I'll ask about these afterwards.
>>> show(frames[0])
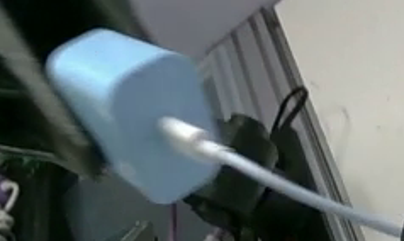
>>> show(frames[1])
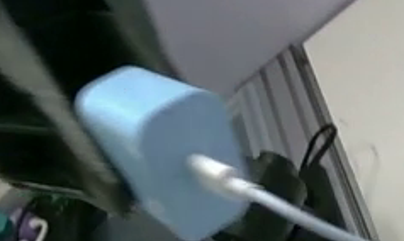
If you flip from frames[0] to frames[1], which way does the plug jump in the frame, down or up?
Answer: down
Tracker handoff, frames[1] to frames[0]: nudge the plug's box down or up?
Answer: up
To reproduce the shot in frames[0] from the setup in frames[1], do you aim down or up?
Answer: down
